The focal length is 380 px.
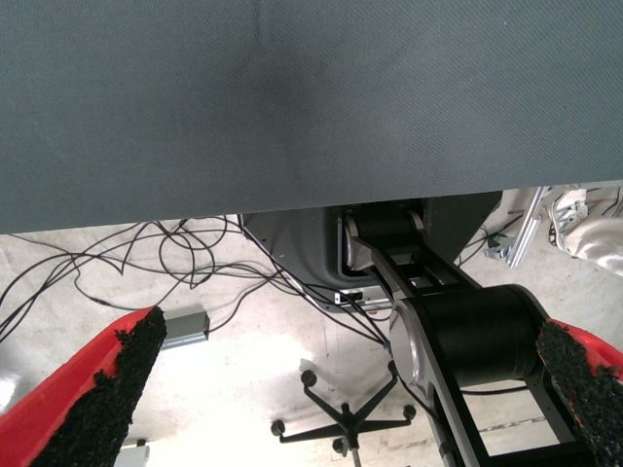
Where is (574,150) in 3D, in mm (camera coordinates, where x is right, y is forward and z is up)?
(115, 167, 39)

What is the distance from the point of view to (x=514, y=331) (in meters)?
0.451

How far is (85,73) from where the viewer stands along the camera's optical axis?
122 mm

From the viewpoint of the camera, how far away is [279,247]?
87.3 centimetres

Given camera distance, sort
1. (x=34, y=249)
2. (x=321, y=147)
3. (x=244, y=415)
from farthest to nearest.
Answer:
(x=244, y=415) → (x=34, y=249) → (x=321, y=147)

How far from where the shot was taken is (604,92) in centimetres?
15.4

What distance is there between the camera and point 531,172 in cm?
17.1

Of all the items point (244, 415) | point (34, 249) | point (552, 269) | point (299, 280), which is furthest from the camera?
point (244, 415)

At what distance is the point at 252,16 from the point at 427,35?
0.061 m

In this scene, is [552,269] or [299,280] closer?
[299,280]

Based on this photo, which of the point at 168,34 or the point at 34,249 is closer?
the point at 168,34

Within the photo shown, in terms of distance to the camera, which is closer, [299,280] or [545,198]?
[299,280]

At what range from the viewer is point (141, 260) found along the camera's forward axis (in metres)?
1.179

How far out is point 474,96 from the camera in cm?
14.7

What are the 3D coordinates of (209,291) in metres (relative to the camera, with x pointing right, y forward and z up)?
(-0.368, 1.287, -0.184)

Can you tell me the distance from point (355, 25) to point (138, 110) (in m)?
0.080

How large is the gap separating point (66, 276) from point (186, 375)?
0.602 meters

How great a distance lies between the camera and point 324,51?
12.9cm

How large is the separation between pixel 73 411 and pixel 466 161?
0.518ft

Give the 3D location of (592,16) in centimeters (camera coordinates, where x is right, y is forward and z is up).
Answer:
(10.0, 13.7, 8.1)

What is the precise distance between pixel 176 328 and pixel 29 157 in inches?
49.85

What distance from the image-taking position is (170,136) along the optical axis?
13.7 centimetres

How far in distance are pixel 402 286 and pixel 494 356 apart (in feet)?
0.527
